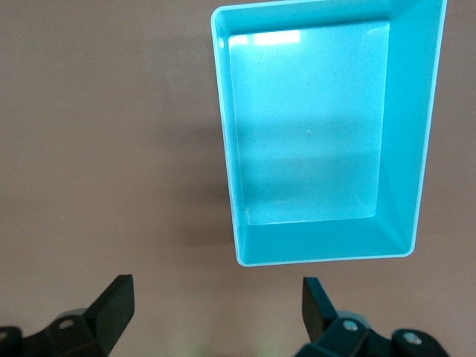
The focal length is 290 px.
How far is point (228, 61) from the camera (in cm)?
40.0
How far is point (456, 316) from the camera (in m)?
0.542
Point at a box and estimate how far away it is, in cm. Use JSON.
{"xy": [327, 251], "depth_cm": 40.2}
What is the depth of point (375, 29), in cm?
38.9
